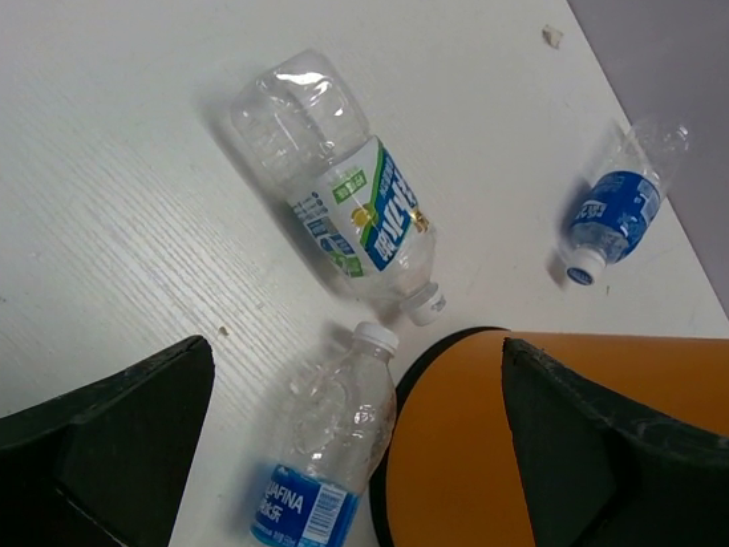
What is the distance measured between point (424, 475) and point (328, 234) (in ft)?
0.558

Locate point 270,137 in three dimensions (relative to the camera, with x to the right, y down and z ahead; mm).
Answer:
(-58, -83, 324)

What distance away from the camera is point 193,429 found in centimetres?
13.2

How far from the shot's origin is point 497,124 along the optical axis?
0.478m

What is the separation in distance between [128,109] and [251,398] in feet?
0.639

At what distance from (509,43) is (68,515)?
1.706ft

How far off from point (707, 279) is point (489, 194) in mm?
390

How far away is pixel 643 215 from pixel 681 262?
0.200 m

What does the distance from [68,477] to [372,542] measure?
344mm

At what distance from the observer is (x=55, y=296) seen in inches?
11.37

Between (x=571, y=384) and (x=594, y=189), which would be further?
(x=594, y=189)

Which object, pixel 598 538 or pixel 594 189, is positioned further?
pixel 594 189

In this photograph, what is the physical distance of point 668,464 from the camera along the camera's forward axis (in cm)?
6.3

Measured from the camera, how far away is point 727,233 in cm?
60.3

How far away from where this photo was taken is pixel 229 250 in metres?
0.341

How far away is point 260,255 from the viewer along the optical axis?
352 mm

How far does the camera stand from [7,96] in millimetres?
286

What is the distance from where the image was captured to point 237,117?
0.330 metres

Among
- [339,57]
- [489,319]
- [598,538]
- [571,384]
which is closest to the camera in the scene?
[598,538]

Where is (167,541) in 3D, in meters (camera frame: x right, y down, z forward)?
(-0.045, 0.061, 0.116)

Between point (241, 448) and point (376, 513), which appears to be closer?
point (241, 448)

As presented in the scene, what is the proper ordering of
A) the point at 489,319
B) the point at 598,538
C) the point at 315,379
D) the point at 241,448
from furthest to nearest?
the point at 489,319 > the point at 315,379 > the point at 241,448 > the point at 598,538

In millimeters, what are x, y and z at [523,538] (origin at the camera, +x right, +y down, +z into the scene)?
(82, 137, 261)
